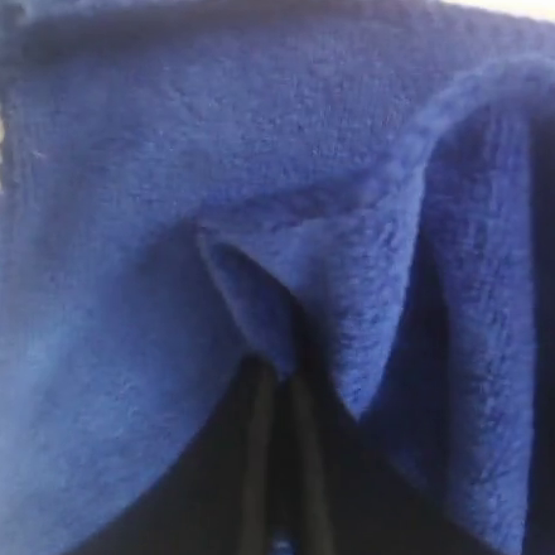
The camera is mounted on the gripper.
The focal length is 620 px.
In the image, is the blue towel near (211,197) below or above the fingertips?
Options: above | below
above
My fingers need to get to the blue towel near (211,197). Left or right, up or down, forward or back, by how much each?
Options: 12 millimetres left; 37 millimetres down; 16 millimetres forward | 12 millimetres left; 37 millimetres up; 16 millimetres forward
12 millimetres left; 37 millimetres up; 16 millimetres forward
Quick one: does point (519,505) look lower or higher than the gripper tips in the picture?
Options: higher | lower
lower
